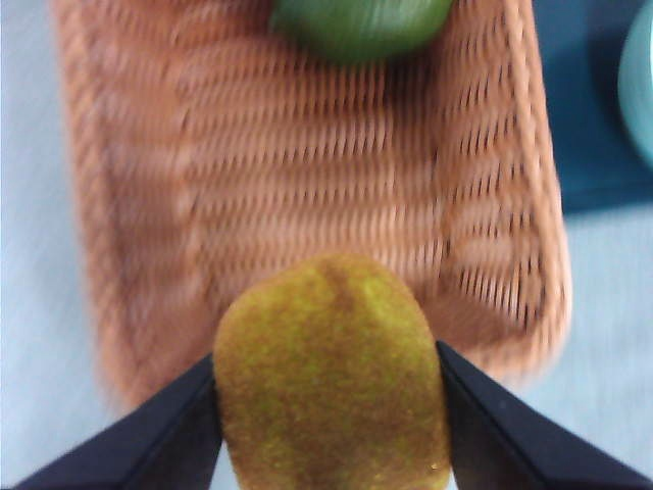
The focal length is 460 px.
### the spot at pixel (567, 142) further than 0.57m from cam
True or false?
false

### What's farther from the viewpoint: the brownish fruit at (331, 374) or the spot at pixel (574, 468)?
the brownish fruit at (331, 374)

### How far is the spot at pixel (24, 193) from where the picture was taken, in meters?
0.249m

